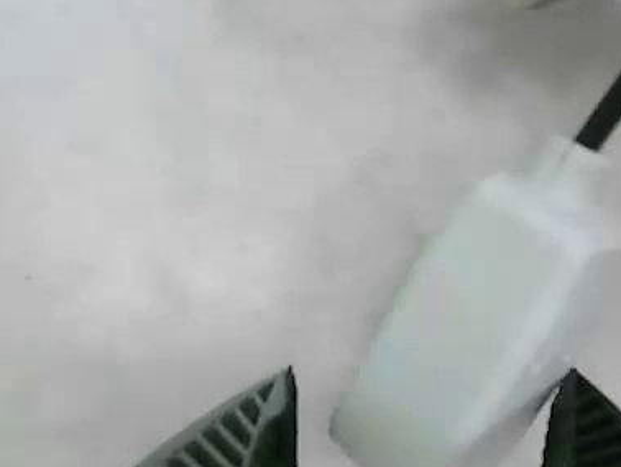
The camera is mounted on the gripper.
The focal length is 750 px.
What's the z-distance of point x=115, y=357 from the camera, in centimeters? ~12.4 cm
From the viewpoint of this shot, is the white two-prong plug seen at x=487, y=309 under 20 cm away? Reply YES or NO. YES
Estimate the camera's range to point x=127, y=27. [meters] ~0.103 m
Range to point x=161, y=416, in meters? ~0.128 m
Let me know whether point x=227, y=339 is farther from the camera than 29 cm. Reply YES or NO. NO
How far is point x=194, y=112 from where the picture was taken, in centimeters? ~10.8 cm
